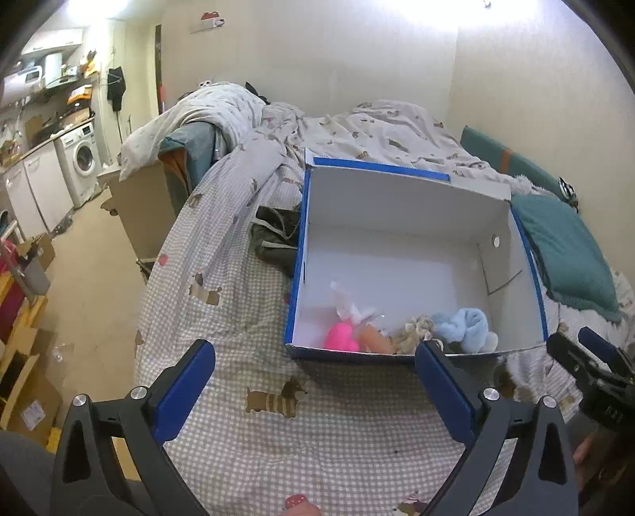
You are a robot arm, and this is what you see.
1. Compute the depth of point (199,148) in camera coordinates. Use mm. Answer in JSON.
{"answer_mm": 455}
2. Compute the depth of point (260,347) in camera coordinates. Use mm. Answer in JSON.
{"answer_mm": 304}
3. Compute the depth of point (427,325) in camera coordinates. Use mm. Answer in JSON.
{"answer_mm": 280}
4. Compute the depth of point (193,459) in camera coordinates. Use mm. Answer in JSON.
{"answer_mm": 175}
